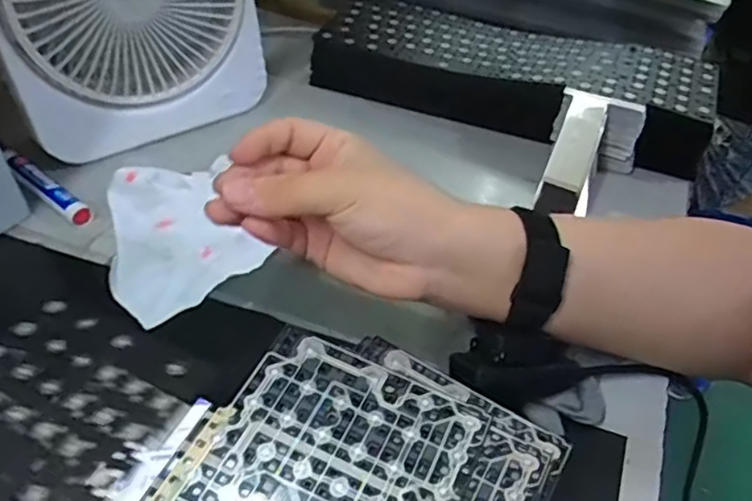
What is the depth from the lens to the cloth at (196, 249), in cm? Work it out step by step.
Edges: (130, 315), (269, 245)
True span across the line of sight ≈ 10.8 cm
Apparent span = √((269 − 130)² + (315 − 245)²) = 156 px
Focal length ≈ 630 px
Distance from the camera = focal length × true span / apparent span = 630 × 10.8 / 156 = 43.6 cm
